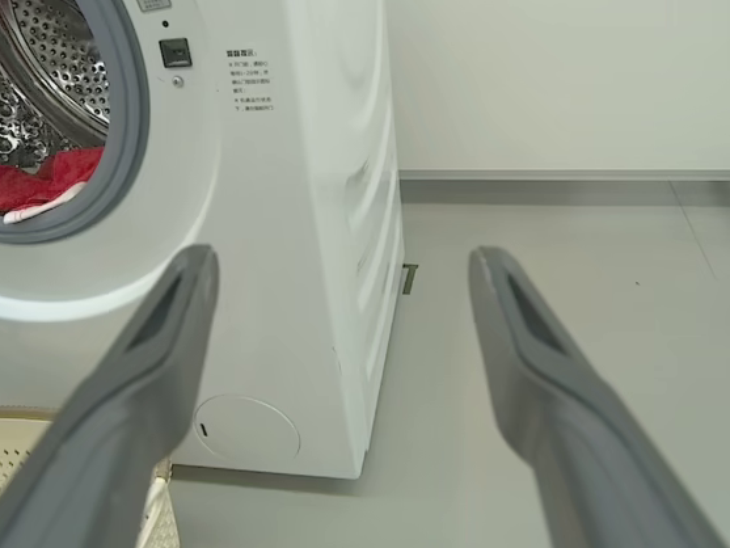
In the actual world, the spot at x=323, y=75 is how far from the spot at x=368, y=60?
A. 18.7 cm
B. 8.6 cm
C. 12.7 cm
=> A.
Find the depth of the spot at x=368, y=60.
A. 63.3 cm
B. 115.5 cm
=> A.
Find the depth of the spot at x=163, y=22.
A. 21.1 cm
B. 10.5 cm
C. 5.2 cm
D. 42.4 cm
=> D.
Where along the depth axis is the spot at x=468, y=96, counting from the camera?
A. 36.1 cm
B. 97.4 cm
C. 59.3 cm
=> B.
